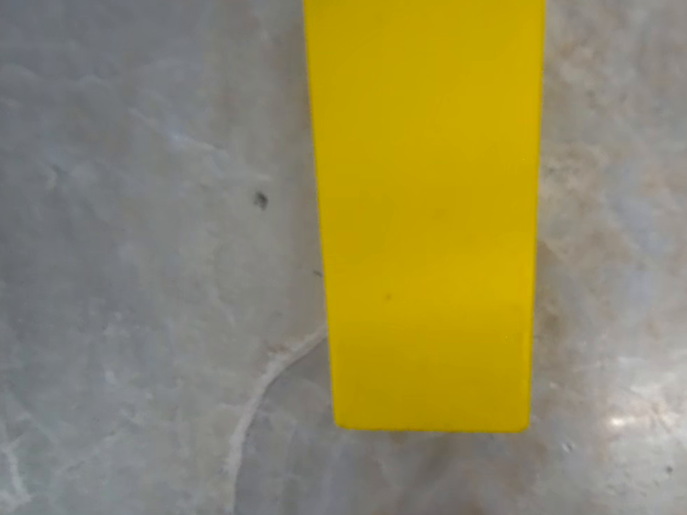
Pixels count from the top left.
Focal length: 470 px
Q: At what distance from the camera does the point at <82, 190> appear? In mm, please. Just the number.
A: 94
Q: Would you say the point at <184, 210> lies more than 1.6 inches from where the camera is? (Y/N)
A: Y
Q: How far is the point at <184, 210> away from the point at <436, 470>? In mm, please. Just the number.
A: 63
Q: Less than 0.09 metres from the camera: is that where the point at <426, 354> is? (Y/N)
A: Y
